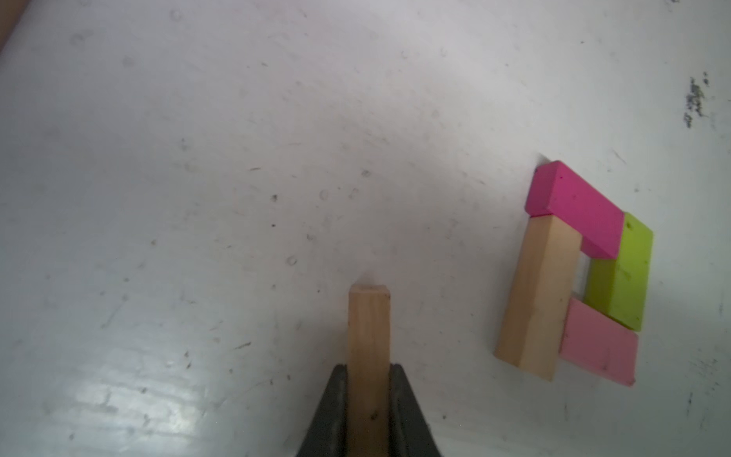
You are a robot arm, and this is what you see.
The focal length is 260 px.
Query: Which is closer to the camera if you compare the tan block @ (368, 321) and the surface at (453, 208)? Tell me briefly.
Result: Should be the tan block @ (368, 321).
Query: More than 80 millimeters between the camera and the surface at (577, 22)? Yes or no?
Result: Yes.
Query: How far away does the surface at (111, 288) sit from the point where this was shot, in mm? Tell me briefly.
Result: Depth: 88 millimeters.
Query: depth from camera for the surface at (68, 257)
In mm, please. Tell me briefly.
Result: Roughly 85 millimeters.
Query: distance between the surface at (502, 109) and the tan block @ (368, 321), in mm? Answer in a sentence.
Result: I get 138 millimeters.
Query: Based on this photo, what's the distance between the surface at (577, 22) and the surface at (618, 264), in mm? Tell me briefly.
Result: Approximately 156 millimeters.
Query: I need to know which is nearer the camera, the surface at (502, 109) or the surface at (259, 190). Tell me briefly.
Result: The surface at (259, 190).
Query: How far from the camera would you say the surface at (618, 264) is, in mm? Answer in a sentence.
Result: Its depth is about 153 millimeters.
